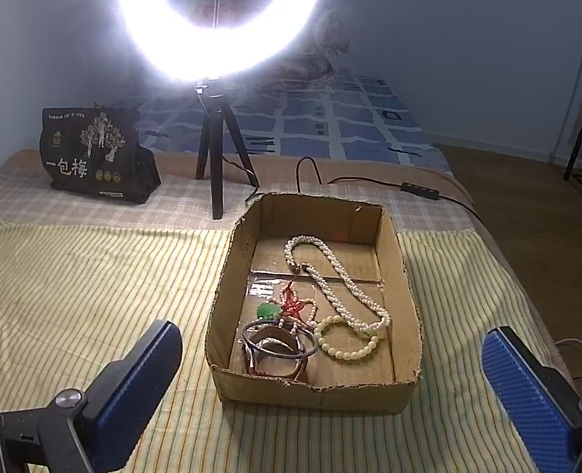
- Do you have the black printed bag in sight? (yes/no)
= Yes.
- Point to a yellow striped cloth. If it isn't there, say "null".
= (42, 297)
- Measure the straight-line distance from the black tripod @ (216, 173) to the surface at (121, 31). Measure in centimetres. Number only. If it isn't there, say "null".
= 92.5
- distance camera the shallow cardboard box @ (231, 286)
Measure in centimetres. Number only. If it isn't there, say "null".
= 35.7
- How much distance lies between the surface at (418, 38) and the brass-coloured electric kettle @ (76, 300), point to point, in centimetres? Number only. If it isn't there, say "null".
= null
